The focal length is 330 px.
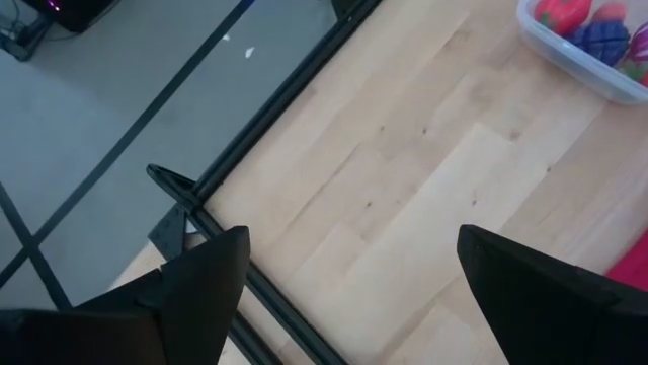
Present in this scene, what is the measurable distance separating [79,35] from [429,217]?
243.4cm

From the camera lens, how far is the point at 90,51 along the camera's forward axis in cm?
188.8

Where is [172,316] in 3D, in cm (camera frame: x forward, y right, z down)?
(6.4, -3.0, 2.6)

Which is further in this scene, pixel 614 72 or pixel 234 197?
pixel 234 197

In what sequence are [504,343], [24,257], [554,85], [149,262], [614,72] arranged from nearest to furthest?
[504,343] < [614,72] < [554,85] < [149,262] < [24,257]

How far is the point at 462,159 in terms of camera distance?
37.8cm

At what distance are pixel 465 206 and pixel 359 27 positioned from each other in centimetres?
28.0

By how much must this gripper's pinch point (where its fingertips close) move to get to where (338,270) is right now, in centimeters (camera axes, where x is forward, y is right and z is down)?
(27.3, 0.4, 7.9)

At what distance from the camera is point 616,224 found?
1.063ft

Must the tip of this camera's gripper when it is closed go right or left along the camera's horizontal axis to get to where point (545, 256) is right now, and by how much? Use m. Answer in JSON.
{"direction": "right", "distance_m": 0.043}

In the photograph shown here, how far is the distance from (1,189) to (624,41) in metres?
2.556

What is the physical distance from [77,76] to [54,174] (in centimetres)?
58.8

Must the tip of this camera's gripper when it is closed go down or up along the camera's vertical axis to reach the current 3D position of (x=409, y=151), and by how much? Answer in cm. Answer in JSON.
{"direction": "up", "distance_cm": 6.0}

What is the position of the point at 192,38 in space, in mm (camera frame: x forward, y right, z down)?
(1702, -698, -772)

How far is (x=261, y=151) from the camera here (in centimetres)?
44.6

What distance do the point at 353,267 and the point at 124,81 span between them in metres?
1.898

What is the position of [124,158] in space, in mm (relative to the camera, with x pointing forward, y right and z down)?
(1625, -1011, -136)

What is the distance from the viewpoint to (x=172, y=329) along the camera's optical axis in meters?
0.064

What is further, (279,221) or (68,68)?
(68,68)

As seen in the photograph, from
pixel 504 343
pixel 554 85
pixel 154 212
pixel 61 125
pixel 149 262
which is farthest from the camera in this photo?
pixel 61 125

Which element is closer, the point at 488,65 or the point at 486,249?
the point at 486,249

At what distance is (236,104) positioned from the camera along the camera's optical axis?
4.994 feet

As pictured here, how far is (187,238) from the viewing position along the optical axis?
0.423m

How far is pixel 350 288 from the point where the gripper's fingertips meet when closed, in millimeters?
283

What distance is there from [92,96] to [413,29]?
1.976m

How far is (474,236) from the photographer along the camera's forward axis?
9.6 cm

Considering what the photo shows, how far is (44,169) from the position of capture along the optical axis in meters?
1.746
